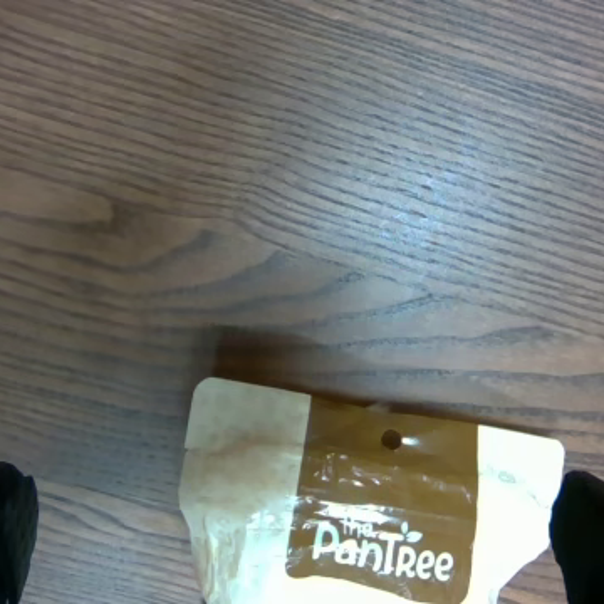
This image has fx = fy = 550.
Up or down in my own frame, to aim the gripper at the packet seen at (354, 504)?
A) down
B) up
A
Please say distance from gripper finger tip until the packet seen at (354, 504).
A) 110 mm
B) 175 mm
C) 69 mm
A
